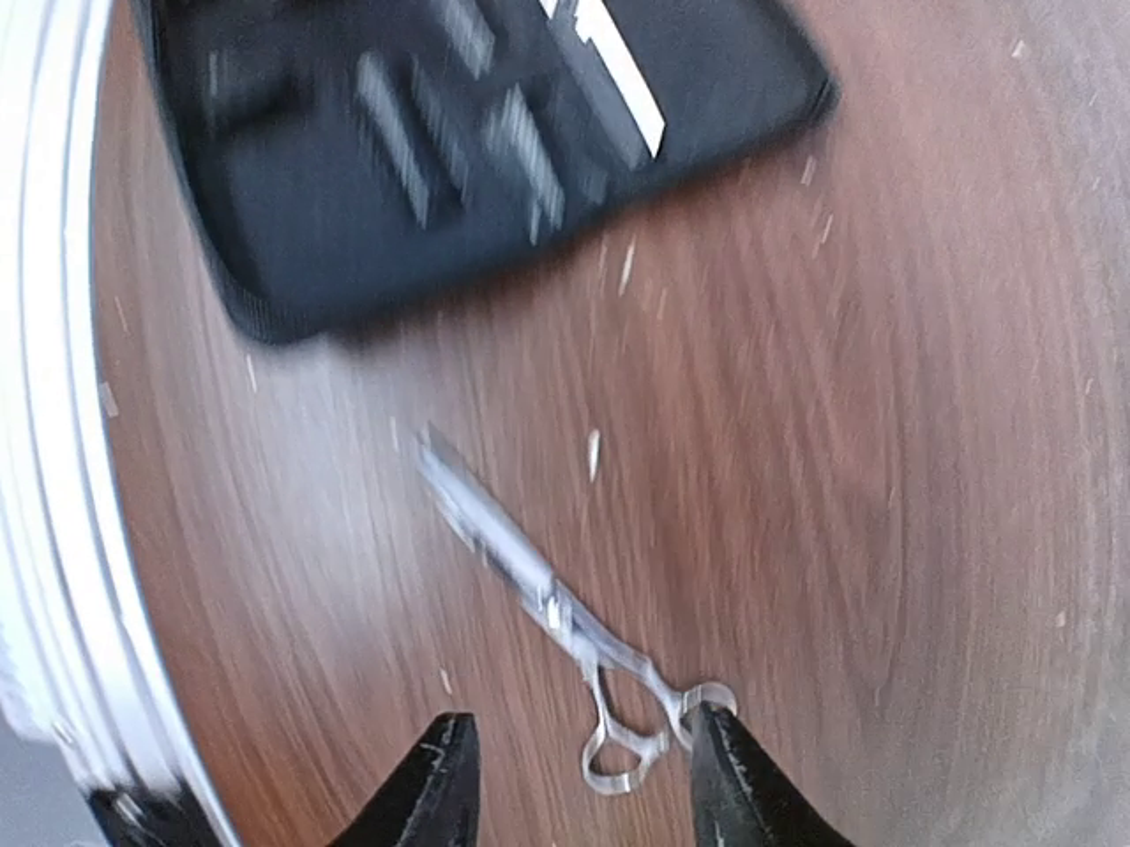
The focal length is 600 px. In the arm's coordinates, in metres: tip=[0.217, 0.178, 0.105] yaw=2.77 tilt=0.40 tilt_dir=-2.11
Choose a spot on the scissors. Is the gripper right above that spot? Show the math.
Scissors: pixel (472, 512)
Spot straight below the gripper: (561, 581)
Offset right in the image ≈ -0.028 m
Offset up in the image ≈ 0.023 m
Image right, in the arm's axes = (cos(yaw), sin(yaw)) = (cos(2.77), sin(2.77)) = (-0.932, 0.363)
Image up, in the arm's axes = (-sin(yaw), cos(yaw)) = (-0.363, -0.932)
Move = offset right × image right + offset up × image up = -0.028 × (-0.932, 0.363) + 0.023 × (-0.363, -0.932) = (0.018, -0.032) m
New position = tip + move = (0.217, 0.178) + (0.018, -0.032) = (0.235, 0.146) m
Distance to move = √(0.018² + (-0.032)²) = 0.037 m
Lined up (within 0.02 m)? 0.037 ≥ 0.02, so no
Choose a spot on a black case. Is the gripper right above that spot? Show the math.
Black case: pixel (315, 237)
Spot straight below the gripper: (561, 581)
Offset right in the image ≈ -0.070 m
Offset up in the image ≈ 0.107 m
Image right, in the arm's axes = (cos(yaw), sin(yaw)) = (cos(2.77), sin(2.77)) = (-0.932, 0.363)
Image up, in the arm's axes = (-sin(yaw), cos(yaw)) = (-0.363, -0.932)
Move = offset right × image right + offset up × image up = -0.070 × (-0.932, 0.363) + 0.107 × (-0.363, -0.932) = (0.026, -0.125) m
New position = tip + move = (0.217, 0.178) + (0.026, -0.125) = (0.243, 0.053) m
Distance to move = √(0.026² + (-0.125)²) = 0.128 m
Lined up (within 0.02 m)? 0.128 ≥ 0.02, so no
